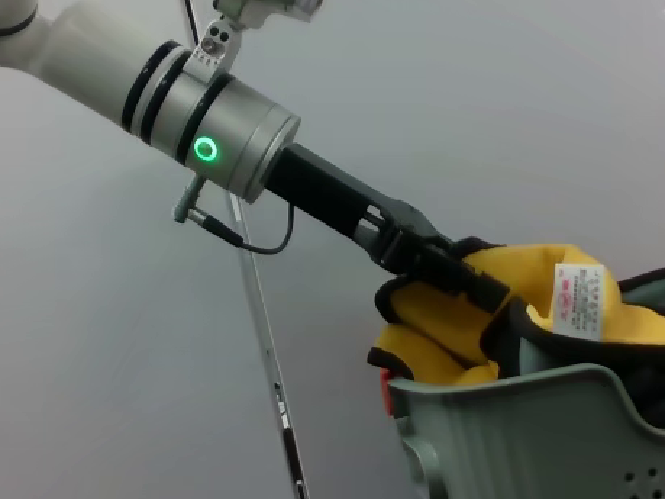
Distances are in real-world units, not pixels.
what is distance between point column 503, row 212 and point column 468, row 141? 6.5 centimeters
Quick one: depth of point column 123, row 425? 66.6 centimeters
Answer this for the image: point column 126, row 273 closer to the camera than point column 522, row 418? no
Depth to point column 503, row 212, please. 72.2 centimeters
